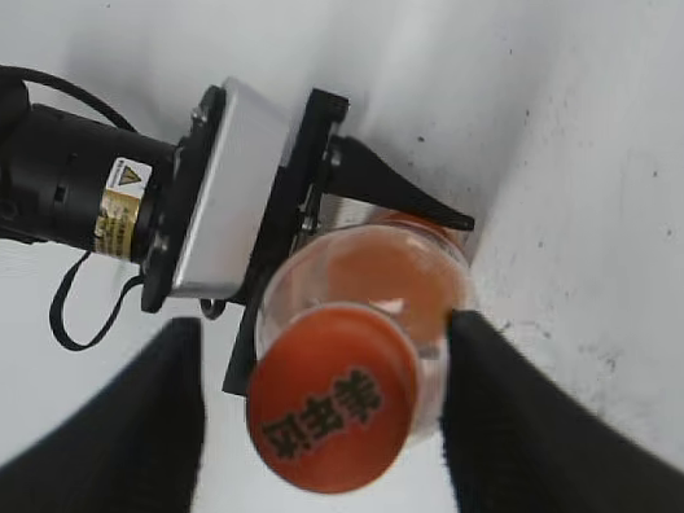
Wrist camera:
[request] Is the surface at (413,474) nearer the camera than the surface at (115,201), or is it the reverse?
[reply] The surface at (115,201)
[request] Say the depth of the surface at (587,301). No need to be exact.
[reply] 33 cm
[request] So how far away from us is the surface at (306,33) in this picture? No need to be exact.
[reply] 34 cm
